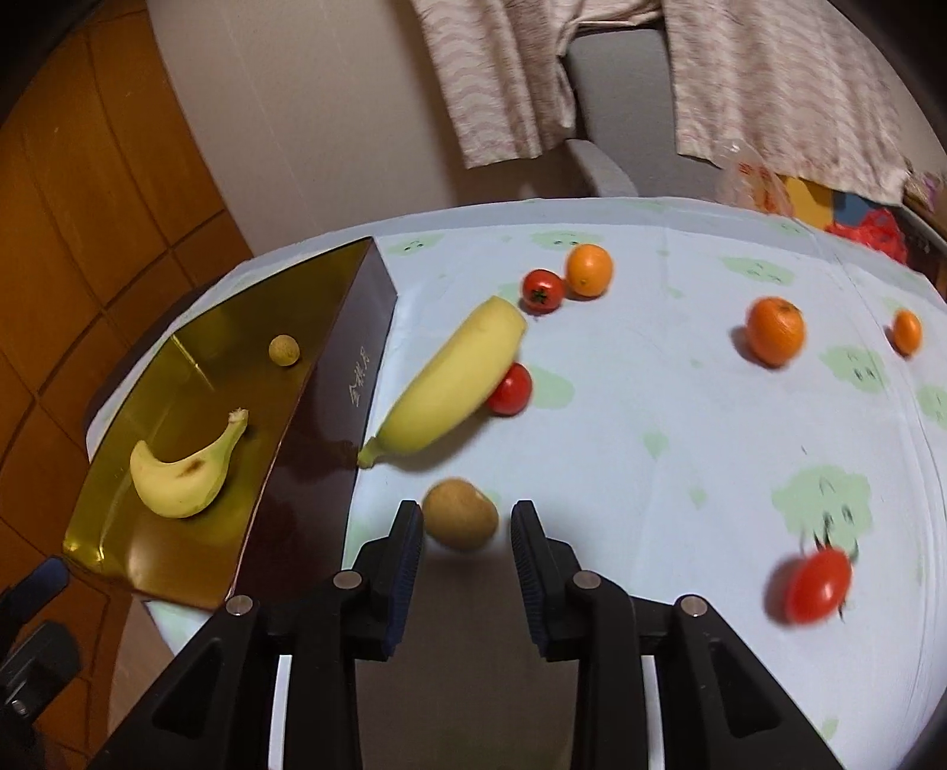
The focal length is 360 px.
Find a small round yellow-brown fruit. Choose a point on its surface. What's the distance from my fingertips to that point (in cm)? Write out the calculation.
Where the fingertips would meet: at (468, 513), depth ≈ 12.9 cm
Small round yellow-brown fruit: at (461, 519), depth ≈ 12.4 cm
Forward = object depth − fingertip depth = 12.4 − 12.9 = -0.5 cm
Right of the fingertips ≈ -0.2 cm
Down from the fingertips ≈ 0.1 cm
Total distance = √(forward² + right² + down²) = √((-0.5)² + (-0.2)² + 0.1²) = 0.5 cm
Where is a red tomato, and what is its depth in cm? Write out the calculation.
Location: (511, 397)
Edges: (498, 414), (528, 371)
Apparent size = √((528 − 498)² + (414 − 371)²) = 52 px
Real size ≈ 2.5 cm
Distance from the camera = focal length × real size / apparent size = 360 × 2.5 / 52 = 17.3 cm
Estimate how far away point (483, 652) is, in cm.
10.8
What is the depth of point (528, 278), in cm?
22.5
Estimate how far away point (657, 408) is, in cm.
15.8
